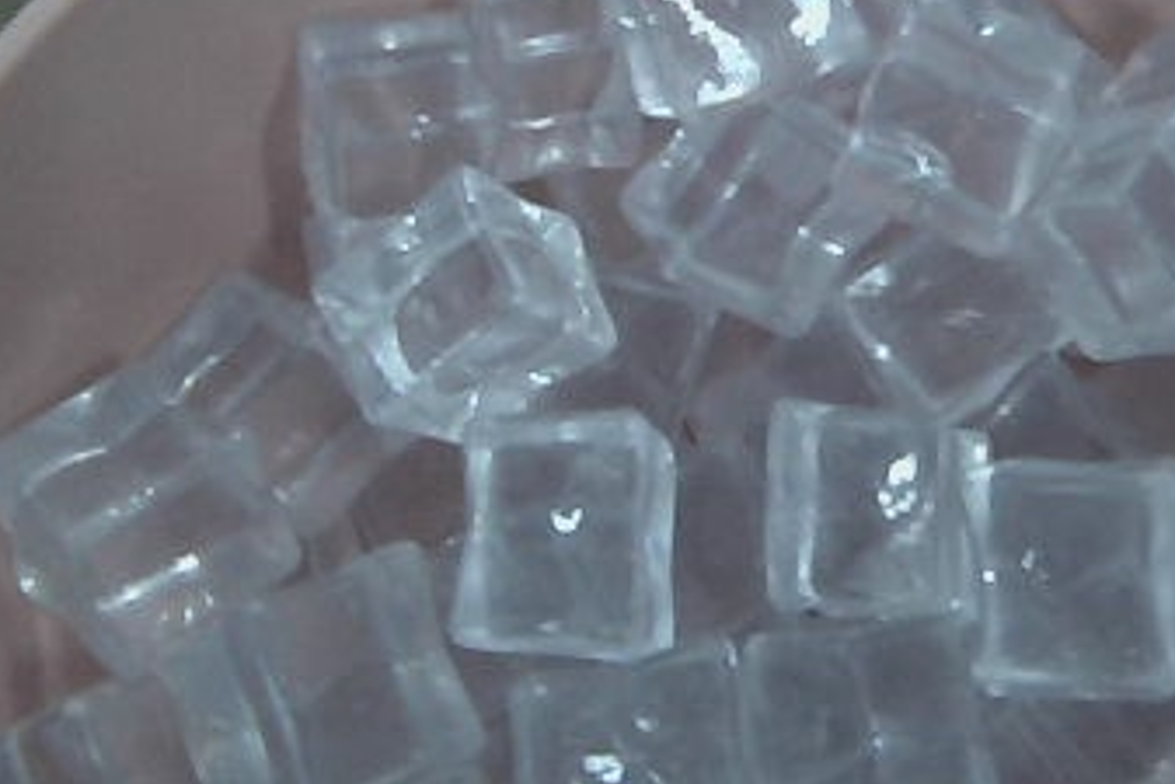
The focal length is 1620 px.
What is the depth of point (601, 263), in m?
0.189
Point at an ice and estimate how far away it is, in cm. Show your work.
Position in the image: (570, 538)
Opposite edges: (560, 652), (566, 415)
Size in pixels = √((566 − 560)² + (652 − 415)²) = 237 px
Physical size ≈ 2.5 cm
Distance = focal length × physical size / size in pixels = 1620 × 2.5 / 237 = 17.1 cm
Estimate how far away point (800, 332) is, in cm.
18.9
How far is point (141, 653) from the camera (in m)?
0.169
